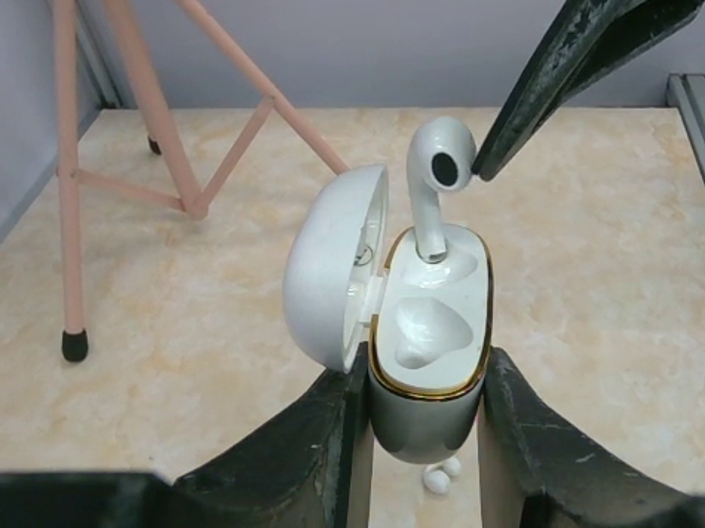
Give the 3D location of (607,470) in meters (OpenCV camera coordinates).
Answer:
(0.034, 0.027, 0.080)

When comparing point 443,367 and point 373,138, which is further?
point 373,138

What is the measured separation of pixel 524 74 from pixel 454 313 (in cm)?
4.7

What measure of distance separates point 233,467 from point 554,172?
0.627 meters

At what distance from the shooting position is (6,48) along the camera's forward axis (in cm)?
74.7

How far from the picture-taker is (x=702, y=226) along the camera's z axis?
1.877 feet

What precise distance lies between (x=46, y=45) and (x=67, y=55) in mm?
387

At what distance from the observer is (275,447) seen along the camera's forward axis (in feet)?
0.299

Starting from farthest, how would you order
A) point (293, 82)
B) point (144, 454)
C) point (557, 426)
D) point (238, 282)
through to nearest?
point (293, 82) → point (238, 282) → point (144, 454) → point (557, 426)

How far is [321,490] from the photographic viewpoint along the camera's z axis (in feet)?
0.251

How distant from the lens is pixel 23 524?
0.034 metres

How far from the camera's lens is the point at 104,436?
50.2 centimetres

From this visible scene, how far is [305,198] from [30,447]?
13.03 inches

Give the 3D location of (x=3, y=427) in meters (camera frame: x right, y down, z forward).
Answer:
(-0.268, 0.128, 0.522)

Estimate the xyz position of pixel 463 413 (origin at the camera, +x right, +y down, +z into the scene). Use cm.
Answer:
(2.0, 2.7, 11.5)

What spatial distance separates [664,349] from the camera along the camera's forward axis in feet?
1.584

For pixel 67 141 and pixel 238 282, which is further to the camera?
pixel 238 282

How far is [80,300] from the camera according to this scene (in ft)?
1.777

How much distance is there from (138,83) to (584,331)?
1.345 ft

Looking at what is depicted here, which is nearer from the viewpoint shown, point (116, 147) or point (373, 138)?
point (373, 138)

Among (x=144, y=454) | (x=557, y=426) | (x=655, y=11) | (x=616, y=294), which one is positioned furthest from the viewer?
(x=616, y=294)

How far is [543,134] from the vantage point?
27.78 inches

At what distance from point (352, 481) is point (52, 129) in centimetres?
82.5
